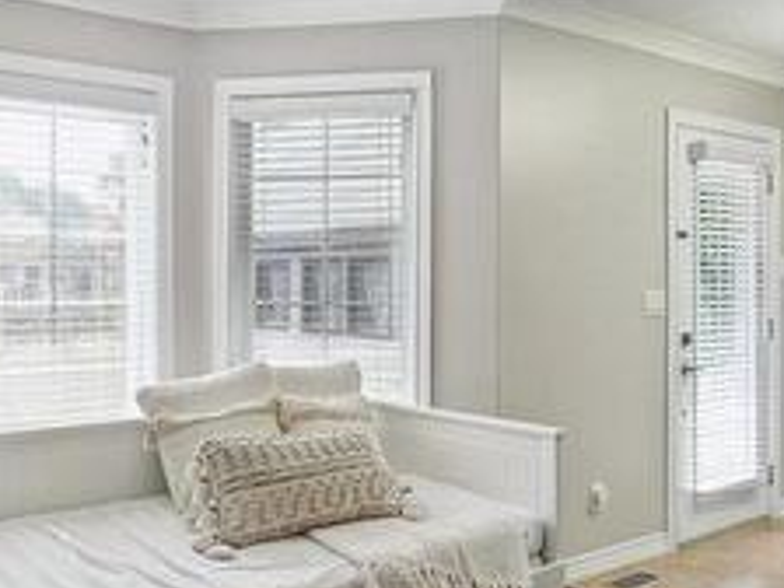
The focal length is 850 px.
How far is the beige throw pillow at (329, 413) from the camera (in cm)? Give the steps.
Opposite edges: (275, 413), (371, 413)
Actual span ≈ 30.9 cm
Span in the image = 371 − 275 = 96 px
Distance from the camera = focal length × actual span ÷ span in the image = 850 × 30.9 ÷ 96 = 273.6 cm
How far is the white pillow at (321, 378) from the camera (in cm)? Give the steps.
Opposite edges: (273, 380), (362, 376)
Actual span ≈ 30.2 cm
Span in the image = √((362 − 273)² + (380 − 376)²) = 89 px
Distance from the camera = focal length × actual span ÷ span in the image = 850 × 30.2 ÷ 89 = 288.4 cm
